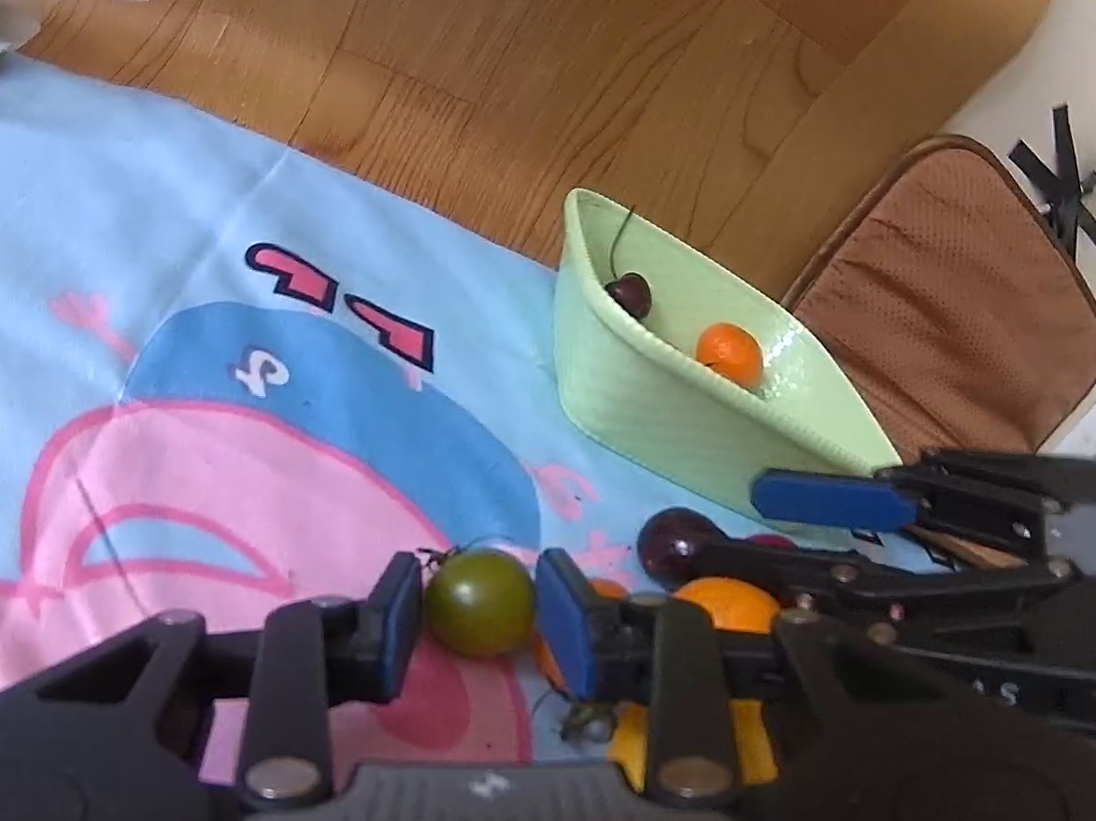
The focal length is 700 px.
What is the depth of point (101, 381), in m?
0.170
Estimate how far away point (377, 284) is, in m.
0.282
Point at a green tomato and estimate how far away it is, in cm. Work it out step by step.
Pixel: (478, 598)
Opposite edges: (479, 549), (479, 658)
Span in pixels = 658 - 549 = 109 px
Physical span ≈ 2.5 cm
Distance from the camera = focal length · physical span / span in pixels = 700 · 2.5 / 109 = 16.1 cm
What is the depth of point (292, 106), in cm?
36.3
